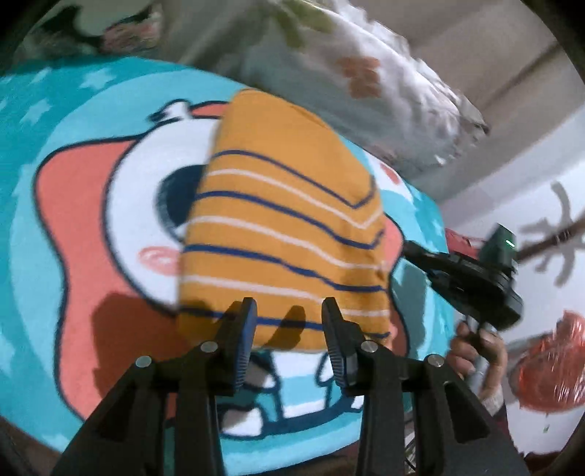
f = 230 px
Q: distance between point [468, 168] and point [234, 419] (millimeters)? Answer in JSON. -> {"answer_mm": 657}
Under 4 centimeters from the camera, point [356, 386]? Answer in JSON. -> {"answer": false}
